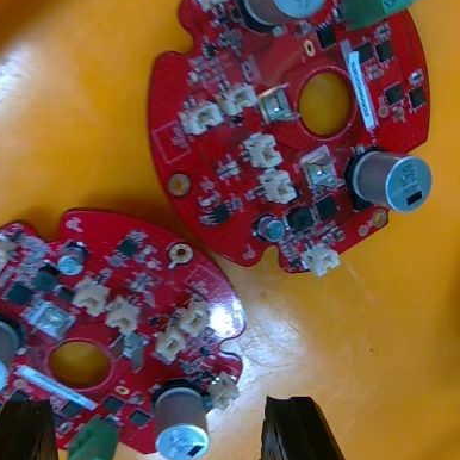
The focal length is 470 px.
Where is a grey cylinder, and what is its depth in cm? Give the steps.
Pixel: (393, 181)
Endpoints: (383, 205), (399, 155)
Apparent size = √((399 - 383)² + (205 - 155)²) = 52 px
Real size ≈ 1.4 cm
Depth = focal length · real size / apparent size = 470 · 1.4 / 52 = 12.7 cm
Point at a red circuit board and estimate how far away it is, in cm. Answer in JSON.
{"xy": [224, 49], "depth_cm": 12.3}
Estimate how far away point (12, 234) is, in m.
0.129
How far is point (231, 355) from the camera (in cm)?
15.2
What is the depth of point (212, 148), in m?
0.127
